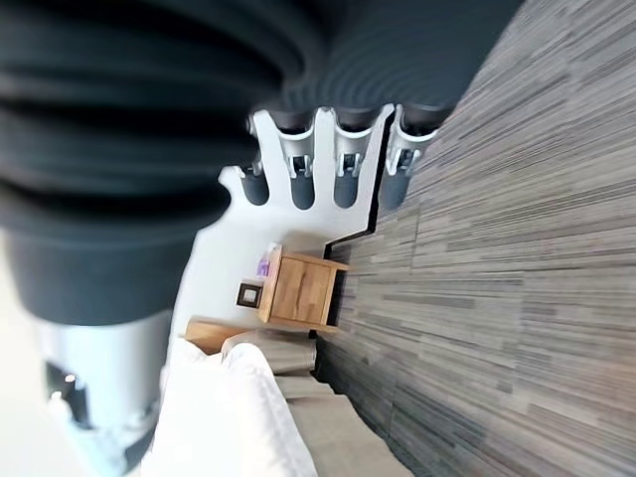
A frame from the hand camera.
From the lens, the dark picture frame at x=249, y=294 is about 194.0 centimeters away.
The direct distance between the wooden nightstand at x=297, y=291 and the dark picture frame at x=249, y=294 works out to 39.0 centimeters.
